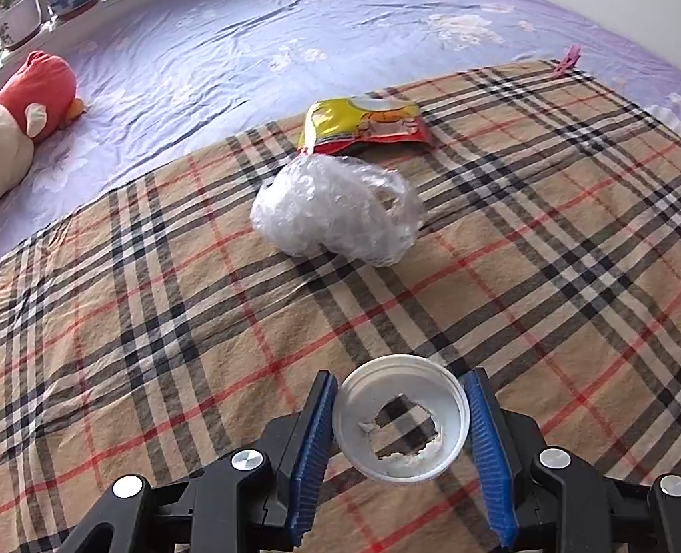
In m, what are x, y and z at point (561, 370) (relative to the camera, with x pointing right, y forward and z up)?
(0.092, 0.152, -0.041)

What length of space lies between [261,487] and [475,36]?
107.9cm

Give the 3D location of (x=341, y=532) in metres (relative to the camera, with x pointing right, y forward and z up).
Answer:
(-0.003, 0.129, -0.093)

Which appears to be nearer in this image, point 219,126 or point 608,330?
point 608,330

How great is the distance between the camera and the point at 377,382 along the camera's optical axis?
12.3 cm

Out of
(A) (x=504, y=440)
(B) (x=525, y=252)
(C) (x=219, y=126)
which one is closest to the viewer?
(A) (x=504, y=440)

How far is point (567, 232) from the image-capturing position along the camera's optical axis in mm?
197

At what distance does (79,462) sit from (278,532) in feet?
0.50

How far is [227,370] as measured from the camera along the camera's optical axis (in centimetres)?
17.6

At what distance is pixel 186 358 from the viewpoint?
182 mm

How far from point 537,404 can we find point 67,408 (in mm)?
226

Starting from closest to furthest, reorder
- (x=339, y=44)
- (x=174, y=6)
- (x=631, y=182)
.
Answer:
1. (x=631, y=182)
2. (x=339, y=44)
3. (x=174, y=6)

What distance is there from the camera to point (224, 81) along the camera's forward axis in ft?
2.71

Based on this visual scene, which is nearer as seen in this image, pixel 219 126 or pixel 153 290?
pixel 153 290

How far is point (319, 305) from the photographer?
7.48 inches

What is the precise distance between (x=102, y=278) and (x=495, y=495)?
0.24m

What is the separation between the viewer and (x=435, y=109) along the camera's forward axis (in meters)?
0.29

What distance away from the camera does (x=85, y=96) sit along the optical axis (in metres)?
0.92

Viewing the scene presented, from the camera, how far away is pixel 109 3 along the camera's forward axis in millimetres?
1097

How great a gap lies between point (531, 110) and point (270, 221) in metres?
0.22

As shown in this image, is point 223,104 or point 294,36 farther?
point 294,36

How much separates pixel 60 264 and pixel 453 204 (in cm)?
26.3

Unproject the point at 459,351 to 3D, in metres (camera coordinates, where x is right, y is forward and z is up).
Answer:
(0.050, 0.166, -0.032)
